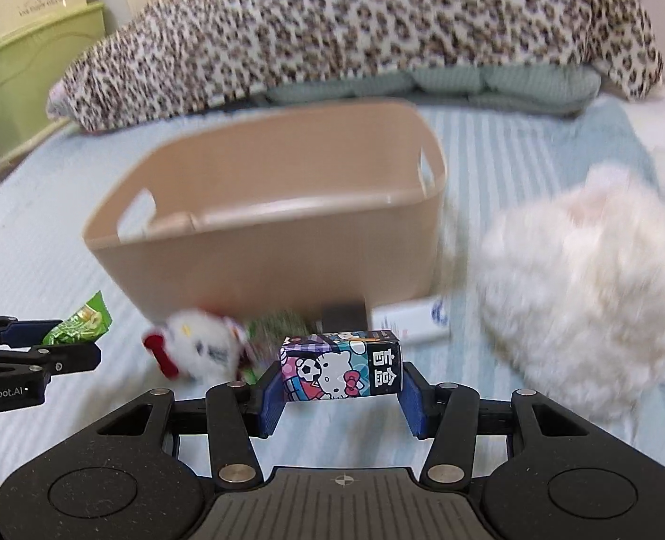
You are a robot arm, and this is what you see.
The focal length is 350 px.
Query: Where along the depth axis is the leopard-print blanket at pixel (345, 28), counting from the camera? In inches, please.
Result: About 20.1 in
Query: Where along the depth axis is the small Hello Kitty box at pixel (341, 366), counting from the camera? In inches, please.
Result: About 4.7 in
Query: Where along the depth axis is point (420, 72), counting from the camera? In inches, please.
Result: About 23.0 in
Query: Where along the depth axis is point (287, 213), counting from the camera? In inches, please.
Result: About 8.1 in
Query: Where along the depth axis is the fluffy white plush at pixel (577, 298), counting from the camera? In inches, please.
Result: About 6.6 in
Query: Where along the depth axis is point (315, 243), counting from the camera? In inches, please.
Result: About 8.7 in
